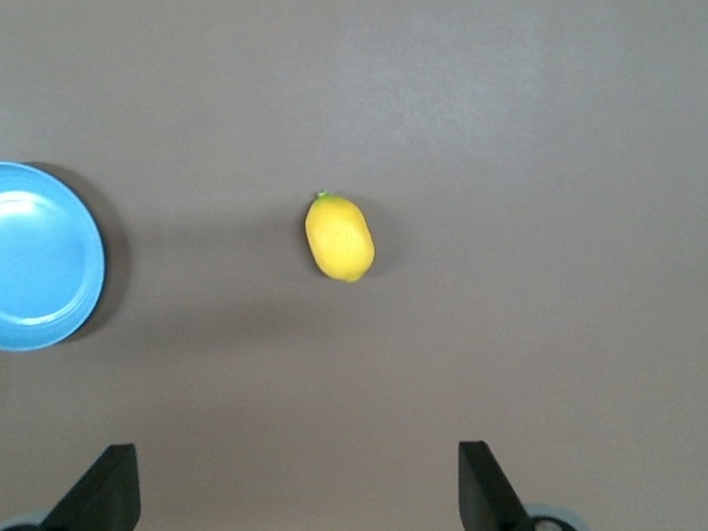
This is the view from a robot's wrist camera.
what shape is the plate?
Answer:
round, partly cut off
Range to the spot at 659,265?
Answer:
57.9 centimetres
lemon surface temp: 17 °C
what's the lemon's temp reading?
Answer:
The lemon's surface temp is 17 °C.
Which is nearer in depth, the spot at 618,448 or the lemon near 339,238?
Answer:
the lemon near 339,238
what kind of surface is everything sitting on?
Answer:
A plain, smooth grey-brown surface.
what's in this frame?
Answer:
A yellow lemon sits near the middle, with a blue plate cut off at the left edge and two dark gripper fingers at the bottom.
